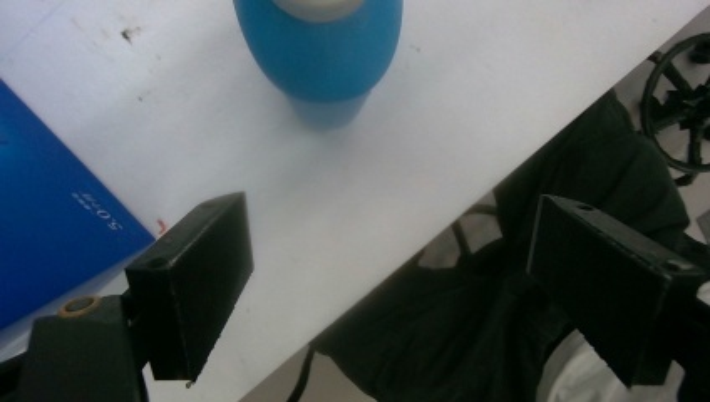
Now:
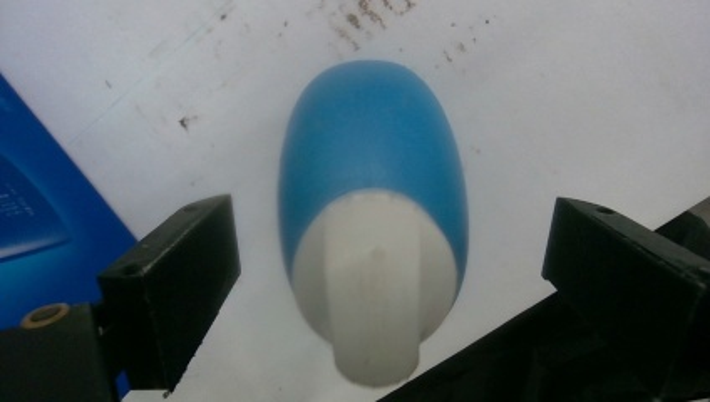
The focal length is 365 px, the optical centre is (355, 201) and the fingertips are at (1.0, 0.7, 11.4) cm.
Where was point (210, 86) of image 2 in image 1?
out of view
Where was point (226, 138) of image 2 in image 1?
[173, 48]
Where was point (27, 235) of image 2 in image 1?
out of view
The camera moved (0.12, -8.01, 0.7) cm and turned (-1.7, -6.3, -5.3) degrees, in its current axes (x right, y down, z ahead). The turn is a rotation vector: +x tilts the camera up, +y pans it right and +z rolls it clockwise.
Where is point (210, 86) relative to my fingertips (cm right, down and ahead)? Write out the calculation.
Same point in image 1: out of view, so can't triangulate
Estimated depth ≈ 24.8 cm
Right of the camera = (x - centre x) * depth / focal length = (210 - 355) * 24.8 / 365 = -9.9 cm
Down from the camera = (y - centre y) * depth / focal length = (86 - 201) * 24.8 / 365 = -7.8 cm
Offset = (right, down, depth) - fingertips = (-9.9, -7.8, 24.8) - (1.0, 0.7, 11.4) = (-10.9, -8.5, 13.4) cm
Would closing now pinch that exact spot? no
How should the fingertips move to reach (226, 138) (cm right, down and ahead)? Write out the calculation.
Same point in image 1: (173, 48)
Lens distortion: small
Corrected for the turn = (173, 48) rotated by (1.7, 6.3, 5.3) degrees = (233, 28)
Disparity in y = 28 - 138 = -110 px
Pixels from centre = 28 - 201 = -173 px
Depth = (focal length * move down - pixels from centre * move ahead) / disparity = (365 * (-8.01) - (-173) * 0.7) / (-110) = (-2923.65 - (-121.1)) / (-110) = -2802.55 / (-110) = 25.5 cm
Right of the camera = (x - centre x) * depth / focal length = (226 - 355) * 25.5 / 365 = -9.0 cm
Down from the camera = (y - centre y) * depth / focal length = (138 - 201) * 25.5 / 365 = -4.4 cm
Offset = (right, down, depth) - fingertips = (-9.0, -4.4, 25.5) - (1.0, 0.7, 11.4) = (-10.0, -5.1, 14.1) cm
Would closing now pinch that exact spot? no
